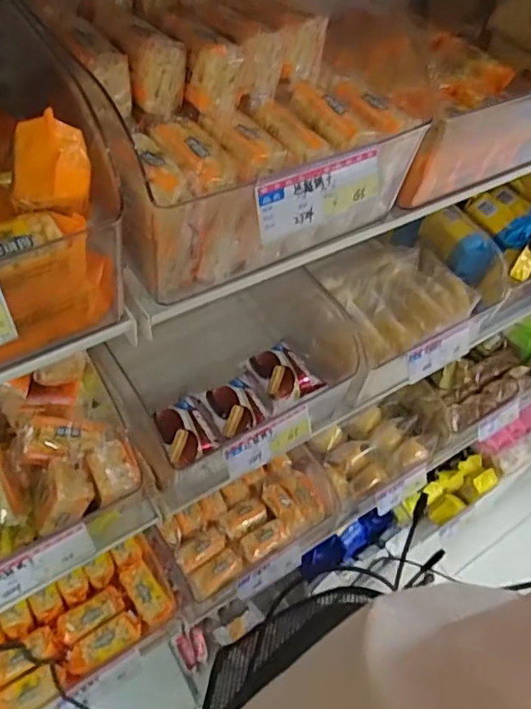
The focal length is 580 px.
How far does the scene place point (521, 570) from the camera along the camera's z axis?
1.71 metres

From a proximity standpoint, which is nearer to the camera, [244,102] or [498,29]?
[244,102]

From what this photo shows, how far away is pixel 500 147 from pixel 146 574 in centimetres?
66.2

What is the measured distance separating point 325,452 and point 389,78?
600 mm

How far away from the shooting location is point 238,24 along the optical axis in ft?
1.31

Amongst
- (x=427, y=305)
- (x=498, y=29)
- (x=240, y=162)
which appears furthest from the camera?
(x=427, y=305)

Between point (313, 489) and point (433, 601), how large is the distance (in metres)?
0.36

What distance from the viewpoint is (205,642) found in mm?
1052

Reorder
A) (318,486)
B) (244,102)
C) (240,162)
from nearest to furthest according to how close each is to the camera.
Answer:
1. (240,162)
2. (244,102)
3. (318,486)

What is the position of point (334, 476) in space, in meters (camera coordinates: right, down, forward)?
(0.103, 0.182, 0.916)

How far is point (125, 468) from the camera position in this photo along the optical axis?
21.33 inches

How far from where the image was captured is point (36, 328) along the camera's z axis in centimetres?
35.8

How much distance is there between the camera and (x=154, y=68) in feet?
1.21

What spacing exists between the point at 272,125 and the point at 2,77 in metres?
0.26

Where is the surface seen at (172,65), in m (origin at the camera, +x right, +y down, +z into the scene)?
(-0.063, -0.194, 0.370)

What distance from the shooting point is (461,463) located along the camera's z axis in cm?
124.8

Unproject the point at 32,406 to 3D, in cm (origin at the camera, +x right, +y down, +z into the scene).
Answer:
(-23.5, 5.0, 57.6)

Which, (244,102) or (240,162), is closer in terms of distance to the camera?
(240,162)

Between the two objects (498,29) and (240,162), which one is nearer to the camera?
(240,162)

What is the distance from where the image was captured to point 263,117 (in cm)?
41.9

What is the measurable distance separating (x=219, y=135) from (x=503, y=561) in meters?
1.68

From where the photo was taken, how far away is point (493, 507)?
1825mm

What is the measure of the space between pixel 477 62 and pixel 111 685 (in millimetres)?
838
